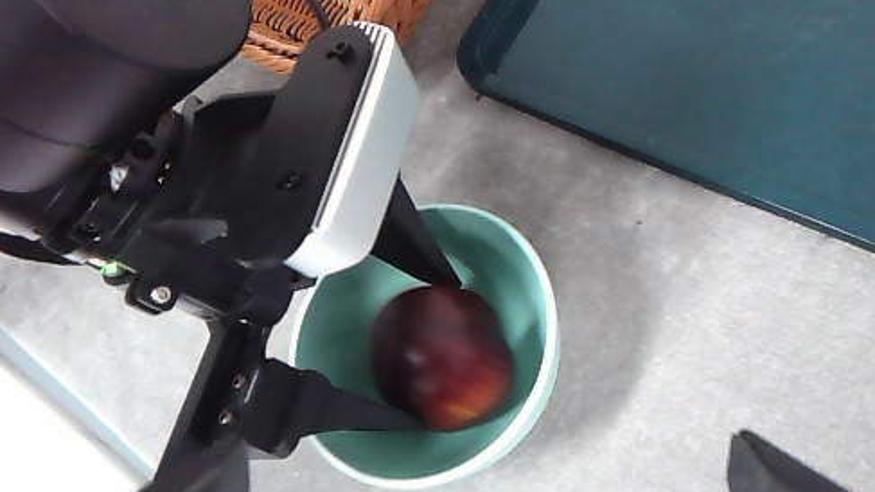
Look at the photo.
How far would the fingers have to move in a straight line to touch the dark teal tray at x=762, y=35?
It's 32.2 cm.
